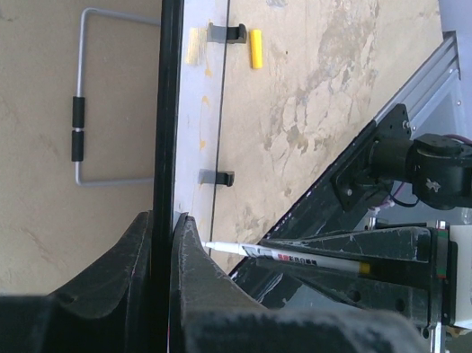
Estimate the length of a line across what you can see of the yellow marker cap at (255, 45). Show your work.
True size ≈ 4.2 cm
Edges: (255, 29), (257, 68)
Size in pixels = √((257 − 255)² + (68 − 29)²) = 39 px
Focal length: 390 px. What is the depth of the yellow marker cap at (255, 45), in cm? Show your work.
Depth = focal length × true size ÷ size in pixels = 390 × 4.2 ÷ 39 = 42.0 cm
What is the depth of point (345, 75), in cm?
53.9
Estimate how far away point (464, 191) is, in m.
0.469
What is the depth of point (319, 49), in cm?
49.9
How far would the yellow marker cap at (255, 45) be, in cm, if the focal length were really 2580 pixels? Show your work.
Depth = focal length × true size ÷ size in pixels = 2580 × 4.2 ÷ 39 = 277.8 cm
